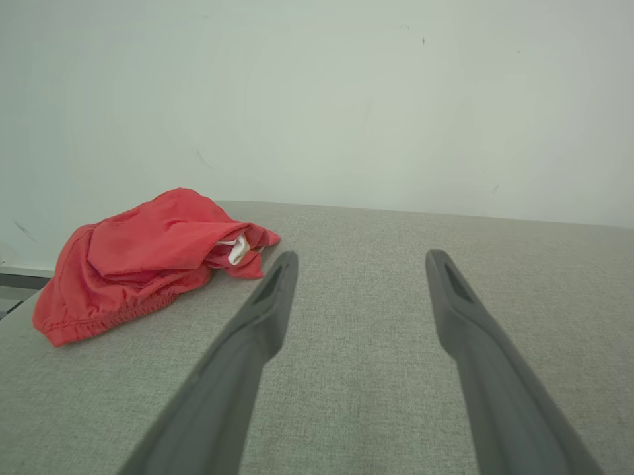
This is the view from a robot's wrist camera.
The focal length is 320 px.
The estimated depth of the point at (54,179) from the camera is 73.5 centimeters.
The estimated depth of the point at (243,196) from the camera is 68.7 centimeters.
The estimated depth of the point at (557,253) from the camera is 35.0 centimeters.
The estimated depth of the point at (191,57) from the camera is 59.1 centimeters.
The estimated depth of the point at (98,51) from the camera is 61.1 centimeters.
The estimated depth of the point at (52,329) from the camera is 25.6 centimeters.
